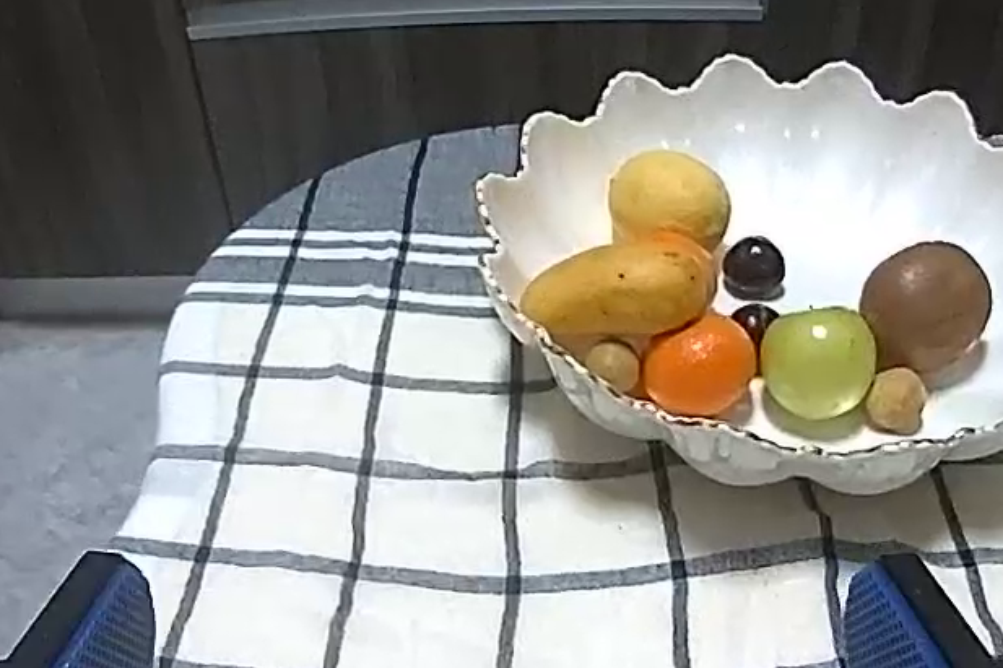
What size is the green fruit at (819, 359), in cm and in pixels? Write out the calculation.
True size: about 4.5 cm
Edge pixels: (819, 309), (819, 421)
Apparent size = 421 - 309 = 112 px
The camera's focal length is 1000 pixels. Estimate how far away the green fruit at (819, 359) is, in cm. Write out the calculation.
Depth = focal length * true size / apparent size = 1000 * 4.5 / 112 = 40.2 cm
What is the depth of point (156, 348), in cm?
120.9
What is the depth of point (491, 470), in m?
0.403
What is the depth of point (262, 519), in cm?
38.7
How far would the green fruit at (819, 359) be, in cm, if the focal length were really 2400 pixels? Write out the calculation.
Depth = focal length * true size / apparent size = 2400 * 4.5 / 112 = 96.4 cm
